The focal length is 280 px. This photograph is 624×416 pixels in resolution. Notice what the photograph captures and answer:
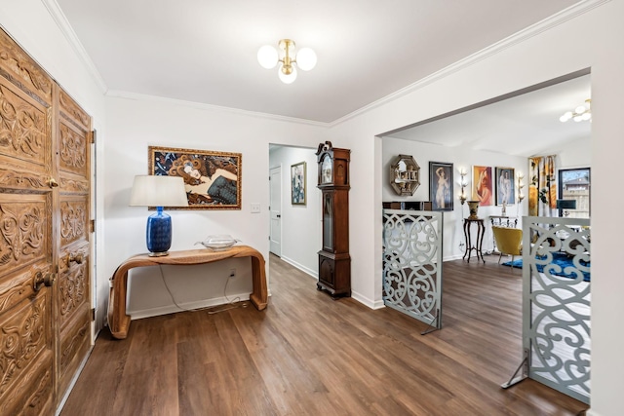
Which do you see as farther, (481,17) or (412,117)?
(412,117)

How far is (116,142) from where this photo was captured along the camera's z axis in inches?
112

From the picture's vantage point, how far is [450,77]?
234 cm

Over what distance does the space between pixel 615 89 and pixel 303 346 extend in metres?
2.67

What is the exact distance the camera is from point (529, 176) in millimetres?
7016

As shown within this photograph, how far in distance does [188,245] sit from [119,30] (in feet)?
6.82

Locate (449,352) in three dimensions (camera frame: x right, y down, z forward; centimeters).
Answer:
(115, 120, 229)

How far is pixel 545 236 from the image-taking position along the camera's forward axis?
75.7 inches

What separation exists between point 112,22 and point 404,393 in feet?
10.0

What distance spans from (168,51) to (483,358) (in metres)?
3.44

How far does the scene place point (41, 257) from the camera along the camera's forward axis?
4.86 feet

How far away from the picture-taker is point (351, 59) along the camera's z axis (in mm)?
2225

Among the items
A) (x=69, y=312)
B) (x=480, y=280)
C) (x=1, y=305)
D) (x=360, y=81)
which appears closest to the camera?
(x=1, y=305)

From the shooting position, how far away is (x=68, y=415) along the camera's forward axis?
5.32 feet

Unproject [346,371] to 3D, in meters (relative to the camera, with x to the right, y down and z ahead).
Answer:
(0.26, 1.21, 2.04)

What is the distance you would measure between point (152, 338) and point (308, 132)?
300 centimetres

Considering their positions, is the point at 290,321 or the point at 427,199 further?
the point at 427,199

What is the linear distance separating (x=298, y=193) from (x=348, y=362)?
3273 millimetres

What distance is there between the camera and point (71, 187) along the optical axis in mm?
1915

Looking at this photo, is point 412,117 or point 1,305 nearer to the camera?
point 1,305

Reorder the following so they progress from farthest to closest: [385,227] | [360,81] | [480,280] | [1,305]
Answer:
[480,280] → [385,227] → [360,81] → [1,305]

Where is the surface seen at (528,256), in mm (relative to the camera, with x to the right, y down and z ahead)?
(1594, 358, 2023)

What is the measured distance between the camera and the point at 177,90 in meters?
2.81
